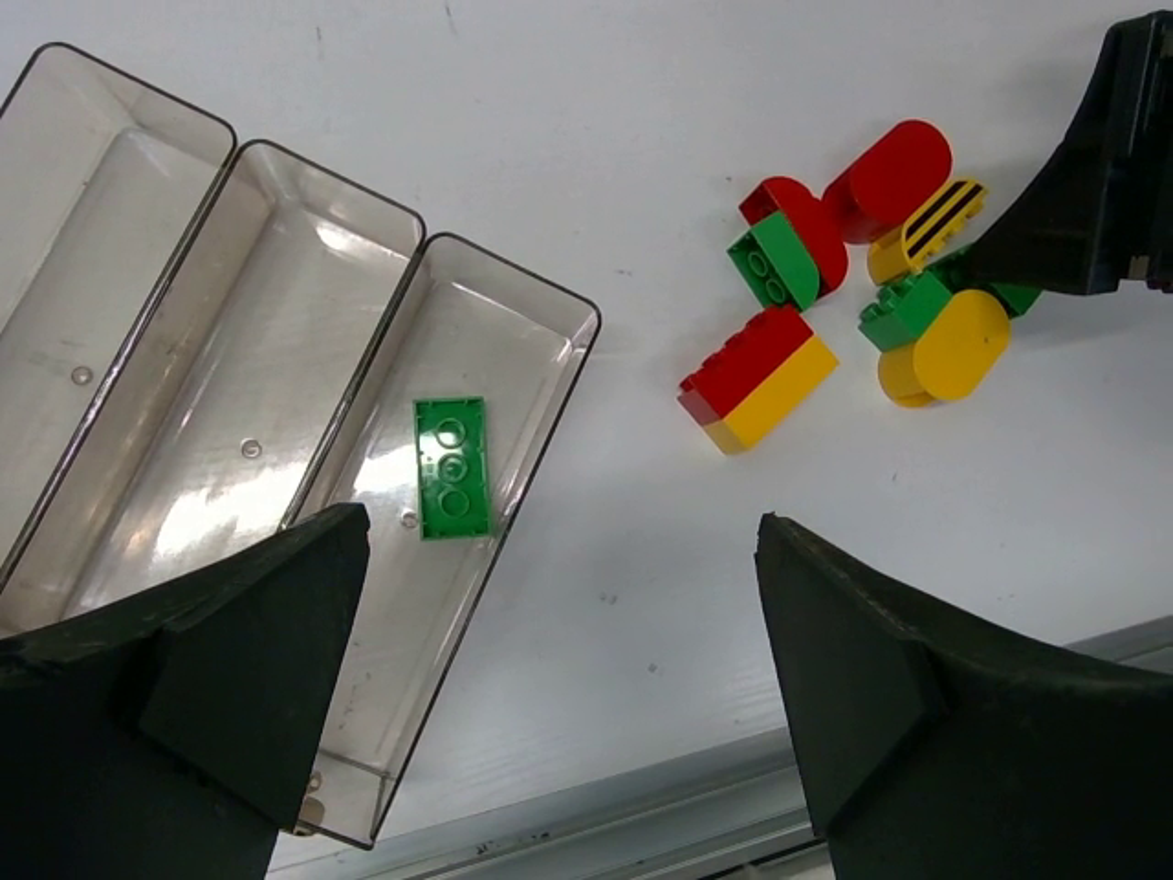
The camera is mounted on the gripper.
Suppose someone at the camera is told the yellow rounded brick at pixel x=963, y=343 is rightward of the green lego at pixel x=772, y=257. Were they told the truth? yes
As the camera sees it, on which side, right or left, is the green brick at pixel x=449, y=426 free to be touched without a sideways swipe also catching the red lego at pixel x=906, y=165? left
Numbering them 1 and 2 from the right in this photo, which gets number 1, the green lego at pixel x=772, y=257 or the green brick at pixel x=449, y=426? the green lego
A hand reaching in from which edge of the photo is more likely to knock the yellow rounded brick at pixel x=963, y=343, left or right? right
